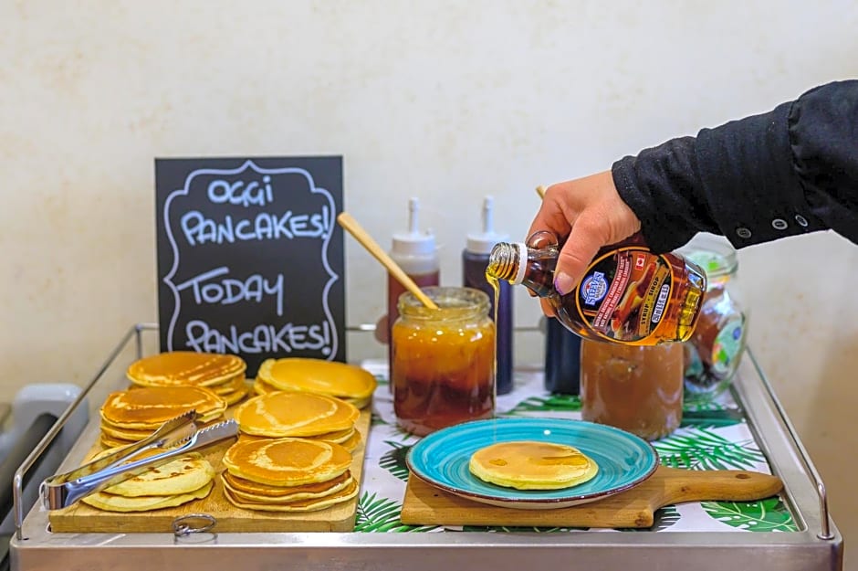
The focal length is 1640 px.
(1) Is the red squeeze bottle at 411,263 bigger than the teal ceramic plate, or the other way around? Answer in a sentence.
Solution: It's the teal ceramic plate.
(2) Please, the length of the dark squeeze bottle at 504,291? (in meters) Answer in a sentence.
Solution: It's about 0.20 metres long.
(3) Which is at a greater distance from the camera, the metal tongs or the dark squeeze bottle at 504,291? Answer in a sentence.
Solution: The more distant is the dark squeeze bottle.
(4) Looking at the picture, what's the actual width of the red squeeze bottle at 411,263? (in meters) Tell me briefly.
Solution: Around 0.05 metres, I'd say.
